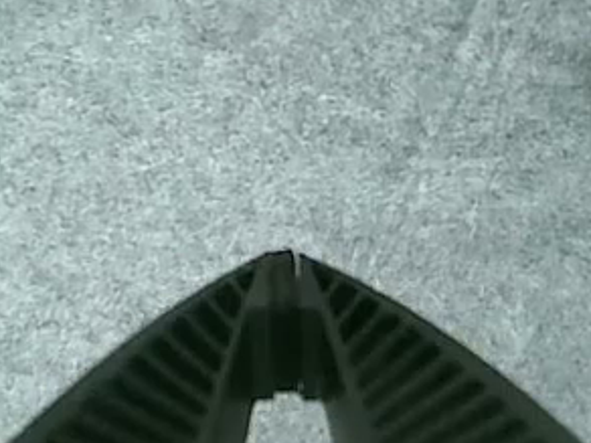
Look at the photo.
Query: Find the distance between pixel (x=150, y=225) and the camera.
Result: 26.9 cm
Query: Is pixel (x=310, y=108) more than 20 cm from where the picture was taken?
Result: yes
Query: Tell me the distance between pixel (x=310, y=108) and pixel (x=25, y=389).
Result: 11.9 cm
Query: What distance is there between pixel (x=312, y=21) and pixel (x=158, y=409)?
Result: 16.9 cm
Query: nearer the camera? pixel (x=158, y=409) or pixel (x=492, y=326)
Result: pixel (x=158, y=409)
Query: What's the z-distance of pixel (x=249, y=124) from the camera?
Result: 25.9 cm
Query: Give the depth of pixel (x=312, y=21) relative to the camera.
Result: 25.2 cm
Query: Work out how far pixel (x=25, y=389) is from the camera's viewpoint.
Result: 28.2 cm
